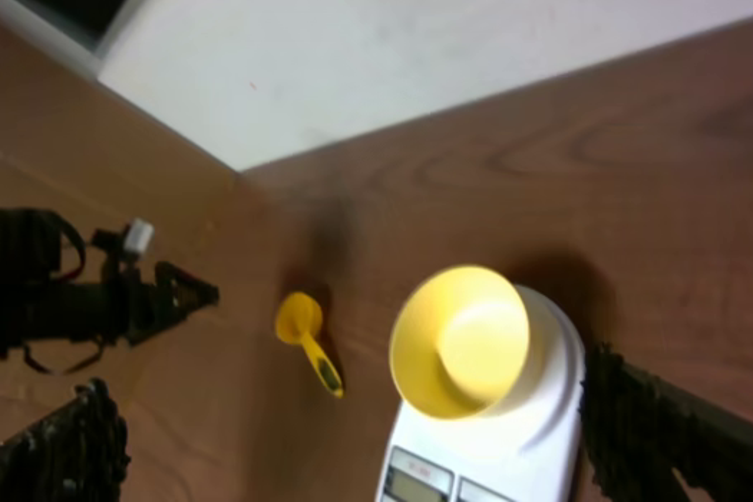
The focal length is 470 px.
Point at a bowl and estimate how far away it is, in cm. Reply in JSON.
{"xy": [461, 337], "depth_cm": 39.1}
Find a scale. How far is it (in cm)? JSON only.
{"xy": [511, 452], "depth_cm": 33.3}
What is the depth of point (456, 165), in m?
0.563
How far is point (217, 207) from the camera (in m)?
1.078
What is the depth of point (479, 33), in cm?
49.8
